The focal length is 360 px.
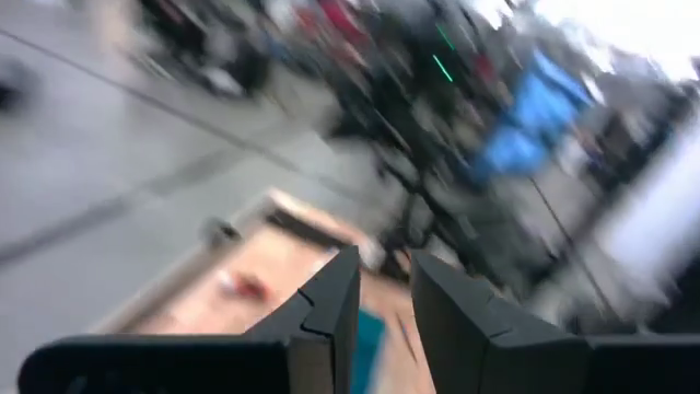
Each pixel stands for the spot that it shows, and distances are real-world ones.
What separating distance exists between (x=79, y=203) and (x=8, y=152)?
0.679 metres

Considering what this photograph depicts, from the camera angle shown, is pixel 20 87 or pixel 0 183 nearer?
pixel 0 183

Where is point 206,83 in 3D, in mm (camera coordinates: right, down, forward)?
(-1810, -1446, 4338)

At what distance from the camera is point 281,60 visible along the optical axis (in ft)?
14.425

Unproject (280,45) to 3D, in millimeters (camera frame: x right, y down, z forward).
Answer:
(-887, -1899, 4301)

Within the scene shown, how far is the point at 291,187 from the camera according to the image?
3.008m

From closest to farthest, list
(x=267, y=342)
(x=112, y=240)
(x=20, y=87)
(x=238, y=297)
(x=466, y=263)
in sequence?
1. (x=267, y=342)
2. (x=238, y=297)
3. (x=466, y=263)
4. (x=112, y=240)
5. (x=20, y=87)

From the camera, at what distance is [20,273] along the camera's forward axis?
1.559 metres

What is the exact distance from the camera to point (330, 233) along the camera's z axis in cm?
103.7

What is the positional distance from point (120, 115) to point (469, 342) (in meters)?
3.782

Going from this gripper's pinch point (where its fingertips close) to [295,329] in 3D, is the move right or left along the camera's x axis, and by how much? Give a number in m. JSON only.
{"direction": "left", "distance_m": 0.020}

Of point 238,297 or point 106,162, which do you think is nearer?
point 238,297

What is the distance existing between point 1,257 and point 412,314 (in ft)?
6.191

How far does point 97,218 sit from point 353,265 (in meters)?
2.388

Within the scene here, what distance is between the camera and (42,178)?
6.921 feet

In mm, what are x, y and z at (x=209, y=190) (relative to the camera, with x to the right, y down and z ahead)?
(-1049, -75, 2579)

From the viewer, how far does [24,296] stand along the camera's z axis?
1474mm

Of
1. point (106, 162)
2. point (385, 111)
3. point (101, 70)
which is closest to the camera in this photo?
point (385, 111)

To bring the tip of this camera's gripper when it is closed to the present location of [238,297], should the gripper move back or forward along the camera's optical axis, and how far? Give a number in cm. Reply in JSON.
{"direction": "forward", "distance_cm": 62.1}

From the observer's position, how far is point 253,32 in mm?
4176

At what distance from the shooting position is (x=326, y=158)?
3.781 meters

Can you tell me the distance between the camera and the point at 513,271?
1.071 meters

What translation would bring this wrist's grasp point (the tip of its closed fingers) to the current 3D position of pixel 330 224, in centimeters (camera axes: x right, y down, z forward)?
(-7.8, 5.2, 96.6)

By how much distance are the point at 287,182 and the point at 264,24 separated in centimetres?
227.2

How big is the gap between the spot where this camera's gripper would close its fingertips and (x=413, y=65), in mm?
451

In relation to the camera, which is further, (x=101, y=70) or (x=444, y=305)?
(x=101, y=70)

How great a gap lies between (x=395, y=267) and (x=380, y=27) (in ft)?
2.131
